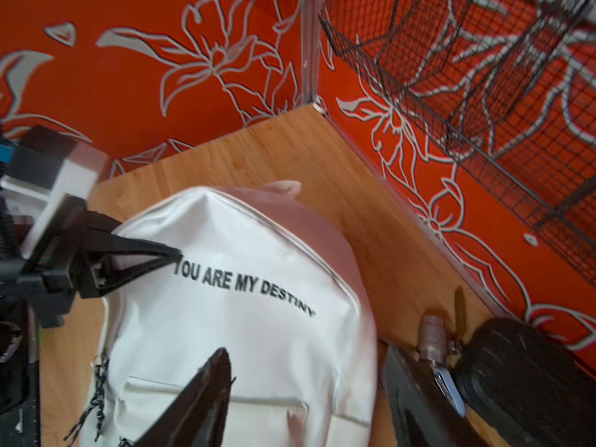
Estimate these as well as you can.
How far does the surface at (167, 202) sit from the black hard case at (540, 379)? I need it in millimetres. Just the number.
518
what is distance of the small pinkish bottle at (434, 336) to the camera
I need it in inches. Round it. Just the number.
15
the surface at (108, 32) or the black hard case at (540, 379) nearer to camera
black hard case at (540, 379)
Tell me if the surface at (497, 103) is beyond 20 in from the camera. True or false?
False
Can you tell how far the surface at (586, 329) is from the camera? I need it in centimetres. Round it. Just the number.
35
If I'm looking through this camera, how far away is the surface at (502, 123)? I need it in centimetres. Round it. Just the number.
34
